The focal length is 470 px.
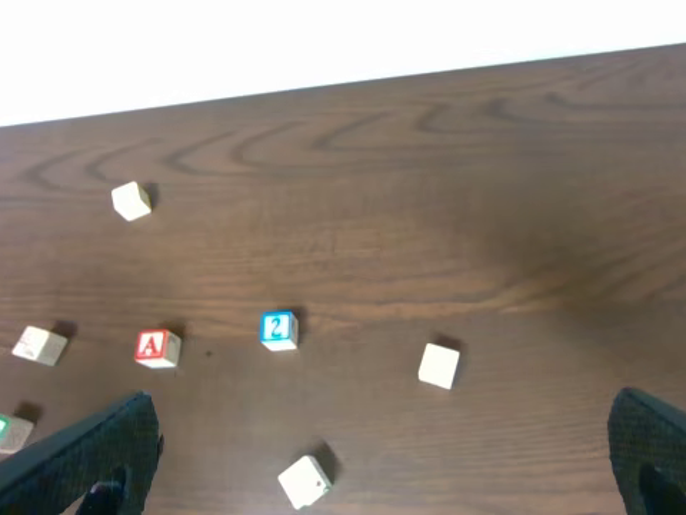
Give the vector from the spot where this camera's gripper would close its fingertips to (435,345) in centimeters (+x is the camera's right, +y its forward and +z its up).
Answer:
(7.9, 32.9, -4.7)

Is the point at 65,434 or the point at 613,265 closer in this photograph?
the point at 65,434

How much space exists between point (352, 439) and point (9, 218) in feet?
1.728

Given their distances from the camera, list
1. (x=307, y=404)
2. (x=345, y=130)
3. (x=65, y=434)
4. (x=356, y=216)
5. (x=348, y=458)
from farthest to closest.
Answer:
(x=345, y=130) → (x=356, y=216) → (x=307, y=404) → (x=348, y=458) → (x=65, y=434)

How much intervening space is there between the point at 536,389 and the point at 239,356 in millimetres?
293

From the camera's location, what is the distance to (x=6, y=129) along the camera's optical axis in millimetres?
707

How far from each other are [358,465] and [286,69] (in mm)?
513

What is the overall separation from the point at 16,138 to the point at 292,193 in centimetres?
43.6

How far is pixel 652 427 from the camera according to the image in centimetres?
7.5

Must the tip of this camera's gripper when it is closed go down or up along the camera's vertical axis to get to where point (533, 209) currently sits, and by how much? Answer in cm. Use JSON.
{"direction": "up", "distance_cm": 8.8}

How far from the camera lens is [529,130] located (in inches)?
21.84

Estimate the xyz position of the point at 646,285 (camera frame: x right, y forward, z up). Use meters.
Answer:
(0.306, 0.444, -0.028)

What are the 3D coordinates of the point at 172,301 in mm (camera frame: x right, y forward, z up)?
(-188, 527, -48)

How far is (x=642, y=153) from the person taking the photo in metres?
0.513

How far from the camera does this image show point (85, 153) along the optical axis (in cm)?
65.7

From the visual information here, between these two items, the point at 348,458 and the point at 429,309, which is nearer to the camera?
the point at 348,458

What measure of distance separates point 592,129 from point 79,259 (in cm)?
63.8

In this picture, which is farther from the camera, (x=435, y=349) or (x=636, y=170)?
(x=636, y=170)

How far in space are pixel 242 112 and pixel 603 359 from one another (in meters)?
0.535

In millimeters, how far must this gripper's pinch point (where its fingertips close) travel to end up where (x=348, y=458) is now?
359

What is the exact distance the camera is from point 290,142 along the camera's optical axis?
0.606 metres

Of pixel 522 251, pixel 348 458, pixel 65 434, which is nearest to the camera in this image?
pixel 65 434

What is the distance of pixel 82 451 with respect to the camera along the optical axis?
78mm

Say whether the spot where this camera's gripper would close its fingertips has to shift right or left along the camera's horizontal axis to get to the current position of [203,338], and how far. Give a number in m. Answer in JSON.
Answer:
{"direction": "left", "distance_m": 0.152}

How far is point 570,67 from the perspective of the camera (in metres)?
0.590

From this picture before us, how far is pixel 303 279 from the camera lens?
1.681ft

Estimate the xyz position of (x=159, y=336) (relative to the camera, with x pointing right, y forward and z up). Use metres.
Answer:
(-0.181, 0.475, -0.079)
